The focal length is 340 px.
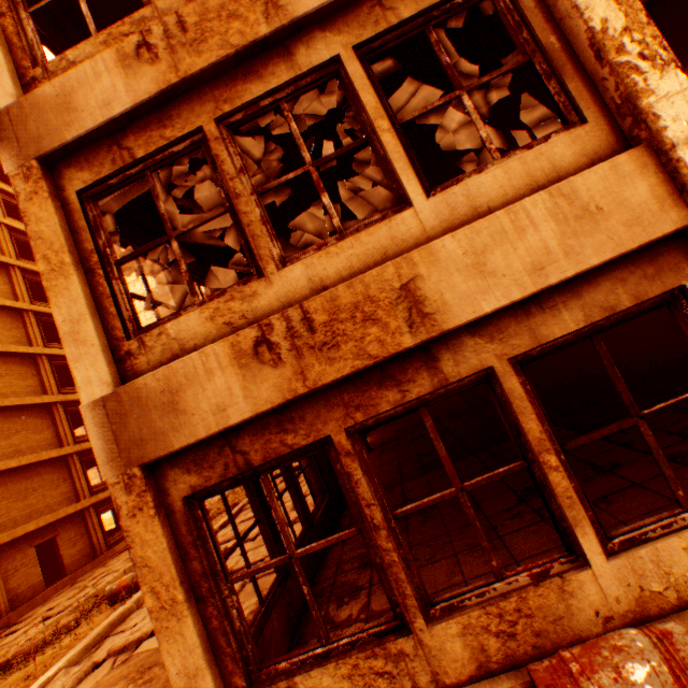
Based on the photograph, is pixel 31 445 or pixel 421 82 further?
pixel 31 445

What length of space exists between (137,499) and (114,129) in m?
3.35

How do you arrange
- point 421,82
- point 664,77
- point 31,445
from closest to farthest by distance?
point 664,77
point 421,82
point 31,445

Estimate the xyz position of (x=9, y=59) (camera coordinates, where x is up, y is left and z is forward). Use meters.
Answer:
(2.85, 3.36, 3.45)

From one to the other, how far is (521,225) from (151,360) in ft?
10.6

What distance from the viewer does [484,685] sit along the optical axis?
244cm

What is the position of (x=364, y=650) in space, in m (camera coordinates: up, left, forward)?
(-2.32, -0.16, 2.60)

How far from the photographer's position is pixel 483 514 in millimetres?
4715

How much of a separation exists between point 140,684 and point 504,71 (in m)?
7.49

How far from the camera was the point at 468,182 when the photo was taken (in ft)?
9.21

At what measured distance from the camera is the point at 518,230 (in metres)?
2.60

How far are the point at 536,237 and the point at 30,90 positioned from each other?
497cm

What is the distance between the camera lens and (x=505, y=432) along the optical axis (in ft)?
25.5

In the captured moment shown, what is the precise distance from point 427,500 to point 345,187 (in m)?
5.44

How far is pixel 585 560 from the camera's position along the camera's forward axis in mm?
2480

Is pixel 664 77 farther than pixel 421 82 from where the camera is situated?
No

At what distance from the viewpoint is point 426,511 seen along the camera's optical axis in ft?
18.3

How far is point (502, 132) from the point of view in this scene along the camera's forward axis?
6.71m

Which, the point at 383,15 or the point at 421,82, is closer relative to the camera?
the point at 383,15

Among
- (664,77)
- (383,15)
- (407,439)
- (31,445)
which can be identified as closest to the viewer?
(664,77)

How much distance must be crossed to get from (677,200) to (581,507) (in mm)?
2329

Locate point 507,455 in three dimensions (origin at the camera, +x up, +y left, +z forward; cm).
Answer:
(-208, -306, 642)

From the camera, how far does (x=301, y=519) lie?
581 centimetres
